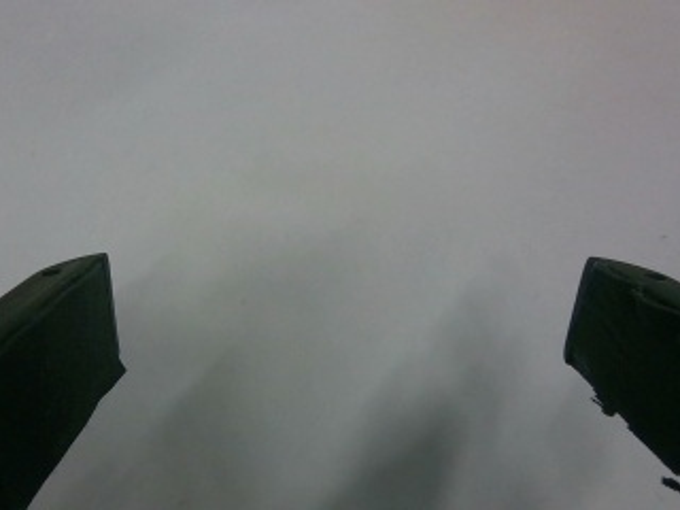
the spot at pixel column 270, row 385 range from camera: 113 millimeters.
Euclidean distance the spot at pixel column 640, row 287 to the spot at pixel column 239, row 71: 151 millimeters.
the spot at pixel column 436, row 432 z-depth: 115 millimeters.
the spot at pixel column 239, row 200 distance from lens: 142 millimeters.
